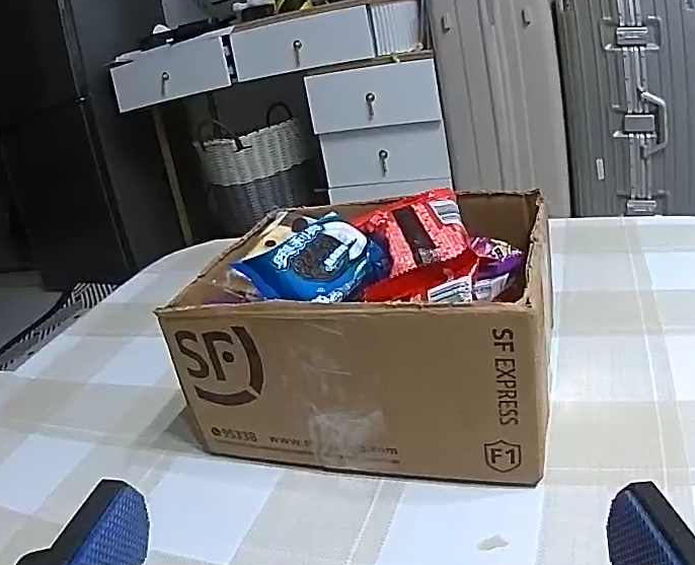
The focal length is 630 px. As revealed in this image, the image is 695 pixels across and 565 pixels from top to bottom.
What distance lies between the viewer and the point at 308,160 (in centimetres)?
193.5

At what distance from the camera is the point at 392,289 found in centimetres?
33.0

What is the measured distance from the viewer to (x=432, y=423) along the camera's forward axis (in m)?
0.312

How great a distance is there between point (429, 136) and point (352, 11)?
411 mm

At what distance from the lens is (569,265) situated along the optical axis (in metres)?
0.548

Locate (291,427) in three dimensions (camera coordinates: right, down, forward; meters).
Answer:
(-0.033, 0.083, 0.349)

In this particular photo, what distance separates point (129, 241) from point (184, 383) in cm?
187.9

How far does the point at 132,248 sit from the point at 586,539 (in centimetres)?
206.8

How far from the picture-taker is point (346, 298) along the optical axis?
1.087 feet

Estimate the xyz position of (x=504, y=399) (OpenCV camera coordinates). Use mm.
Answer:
(76, 56, 291)

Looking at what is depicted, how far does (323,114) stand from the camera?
1.760 m

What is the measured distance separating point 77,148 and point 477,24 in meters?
1.385

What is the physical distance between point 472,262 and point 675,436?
15.8 cm

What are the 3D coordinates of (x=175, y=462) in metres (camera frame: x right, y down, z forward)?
(-0.115, 0.117, 0.389)

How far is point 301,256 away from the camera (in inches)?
13.52

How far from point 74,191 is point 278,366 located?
6.686ft

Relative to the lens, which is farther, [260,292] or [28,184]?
[28,184]

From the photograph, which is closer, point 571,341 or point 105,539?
point 105,539

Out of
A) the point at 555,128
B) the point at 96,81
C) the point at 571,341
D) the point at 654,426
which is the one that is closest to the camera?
the point at 654,426

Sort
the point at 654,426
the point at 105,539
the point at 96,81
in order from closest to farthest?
1. the point at 105,539
2. the point at 654,426
3. the point at 96,81

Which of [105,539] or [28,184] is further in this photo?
[28,184]

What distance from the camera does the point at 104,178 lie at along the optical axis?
201.1cm

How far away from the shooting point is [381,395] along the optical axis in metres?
0.315
